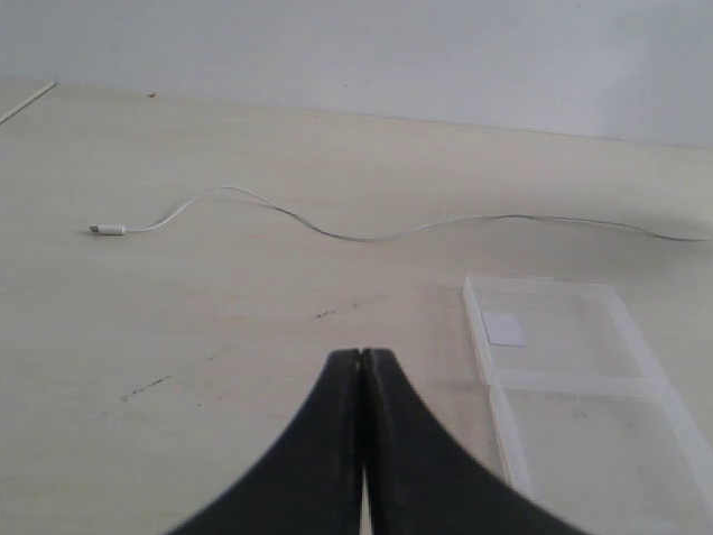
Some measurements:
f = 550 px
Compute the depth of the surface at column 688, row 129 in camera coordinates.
roughly 671 mm
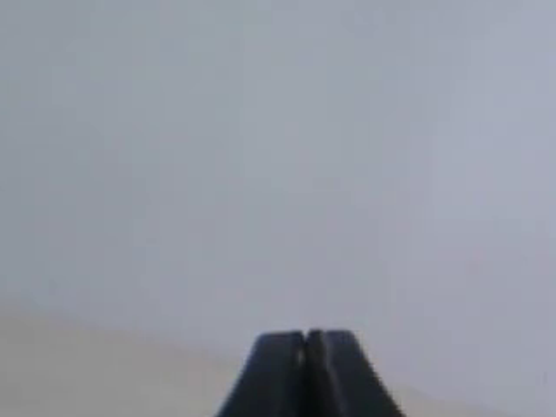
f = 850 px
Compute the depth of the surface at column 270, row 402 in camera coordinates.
roughly 95 mm
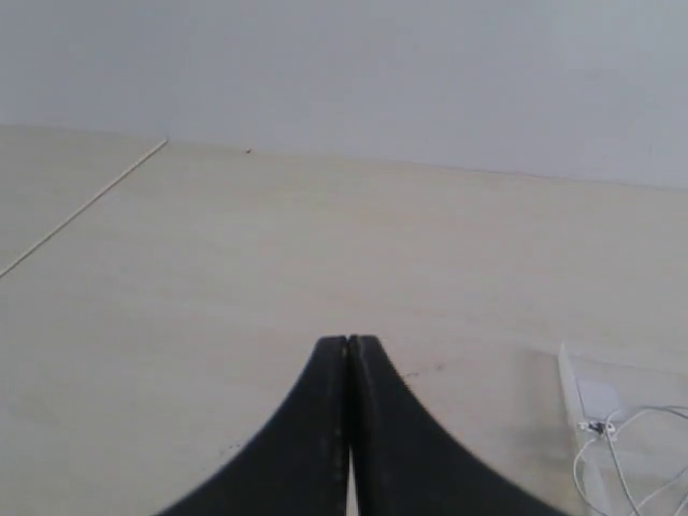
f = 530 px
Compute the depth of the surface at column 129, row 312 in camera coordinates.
roughly 433 mm
